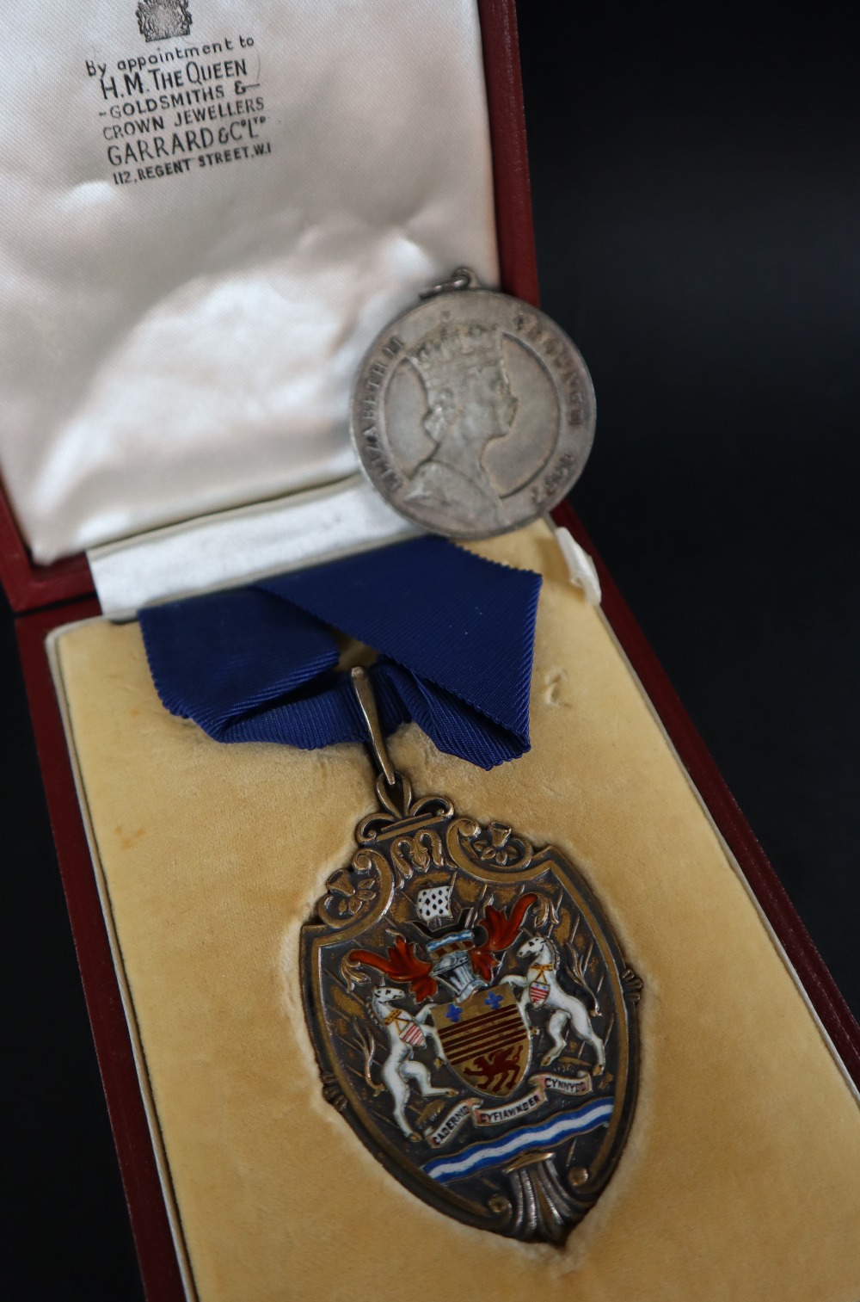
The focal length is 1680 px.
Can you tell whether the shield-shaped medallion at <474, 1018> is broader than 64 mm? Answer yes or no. No
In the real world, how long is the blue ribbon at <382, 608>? 60 mm
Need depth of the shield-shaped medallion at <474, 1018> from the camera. 238 mm
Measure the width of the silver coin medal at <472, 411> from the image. 40 mm
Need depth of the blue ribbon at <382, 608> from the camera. 269 mm
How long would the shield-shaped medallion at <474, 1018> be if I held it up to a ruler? 70 mm
